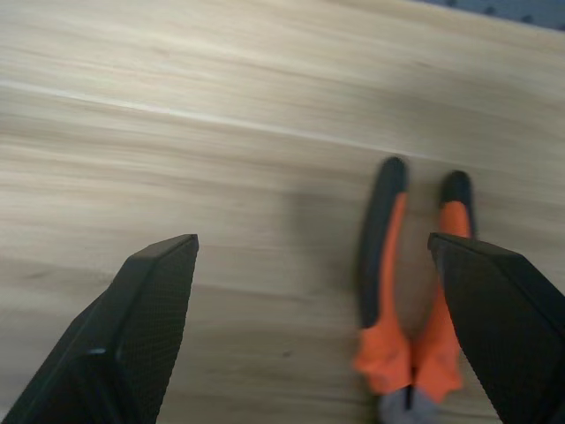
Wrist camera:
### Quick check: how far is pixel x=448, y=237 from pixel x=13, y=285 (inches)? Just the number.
6.1

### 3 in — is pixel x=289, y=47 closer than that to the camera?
No

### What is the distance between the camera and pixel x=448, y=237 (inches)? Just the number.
3.8

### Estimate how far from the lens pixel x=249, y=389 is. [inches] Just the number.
5.3

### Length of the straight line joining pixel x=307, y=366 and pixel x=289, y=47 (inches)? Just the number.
5.8

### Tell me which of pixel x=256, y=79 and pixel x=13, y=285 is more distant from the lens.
pixel x=256, y=79

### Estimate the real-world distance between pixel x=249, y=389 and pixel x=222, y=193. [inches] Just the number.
3.1

